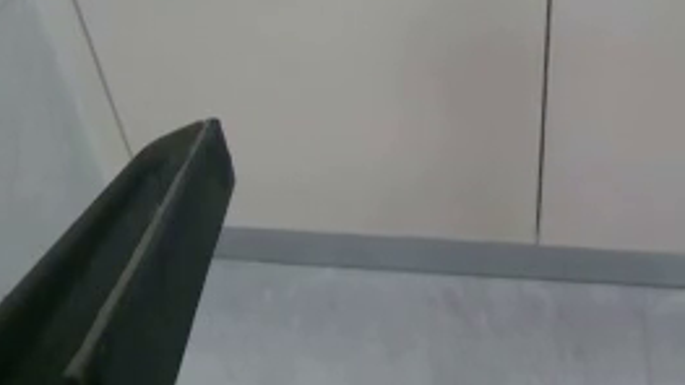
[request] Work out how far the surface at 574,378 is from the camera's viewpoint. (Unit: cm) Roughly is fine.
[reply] 89 cm.
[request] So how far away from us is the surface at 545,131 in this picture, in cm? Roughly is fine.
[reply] 77 cm.
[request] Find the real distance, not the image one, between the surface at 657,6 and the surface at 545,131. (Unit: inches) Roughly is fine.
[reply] 6 in.
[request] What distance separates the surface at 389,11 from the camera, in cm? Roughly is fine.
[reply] 71 cm.
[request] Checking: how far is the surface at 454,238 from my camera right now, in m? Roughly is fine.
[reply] 0.89 m.
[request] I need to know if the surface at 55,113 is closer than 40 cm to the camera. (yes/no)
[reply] No.
